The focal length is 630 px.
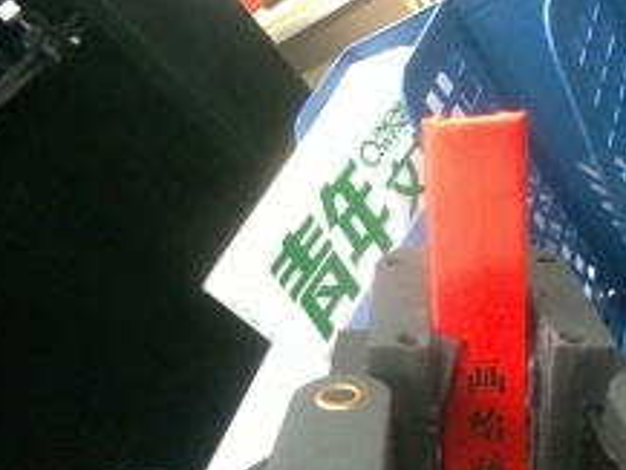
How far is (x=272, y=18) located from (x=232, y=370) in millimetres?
1016

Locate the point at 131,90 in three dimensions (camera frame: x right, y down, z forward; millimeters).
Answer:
(-425, -344, 1592)

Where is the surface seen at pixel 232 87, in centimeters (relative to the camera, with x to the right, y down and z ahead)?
(-19.3, -36.7, 162.8)

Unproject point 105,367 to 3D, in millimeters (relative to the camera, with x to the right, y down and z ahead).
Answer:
(-459, 301, 1489)

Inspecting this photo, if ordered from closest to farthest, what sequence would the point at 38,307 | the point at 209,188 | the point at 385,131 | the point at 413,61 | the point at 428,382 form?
the point at 428,382 → the point at 413,61 → the point at 385,131 → the point at 38,307 → the point at 209,188

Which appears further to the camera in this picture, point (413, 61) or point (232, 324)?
point (232, 324)

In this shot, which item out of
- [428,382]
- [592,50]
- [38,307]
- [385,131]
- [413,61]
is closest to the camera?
[428,382]

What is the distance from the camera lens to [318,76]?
1.992 meters

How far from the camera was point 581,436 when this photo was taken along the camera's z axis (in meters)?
0.077

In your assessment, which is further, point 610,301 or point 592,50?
point 610,301

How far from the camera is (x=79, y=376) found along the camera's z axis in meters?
1.451

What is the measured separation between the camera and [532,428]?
84 millimetres

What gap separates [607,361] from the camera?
74 millimetres

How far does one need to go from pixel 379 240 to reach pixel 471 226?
279 mm

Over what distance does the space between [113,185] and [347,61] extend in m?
1.235

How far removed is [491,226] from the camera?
82mm

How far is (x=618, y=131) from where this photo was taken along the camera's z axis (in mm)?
285

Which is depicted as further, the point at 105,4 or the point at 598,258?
the point at 105,4

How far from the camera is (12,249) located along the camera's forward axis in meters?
1.398

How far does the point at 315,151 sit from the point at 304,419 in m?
0.289

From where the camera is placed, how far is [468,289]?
84 millimetres

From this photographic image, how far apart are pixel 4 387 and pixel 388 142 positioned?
4.051 ft

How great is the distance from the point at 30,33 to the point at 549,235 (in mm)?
1341
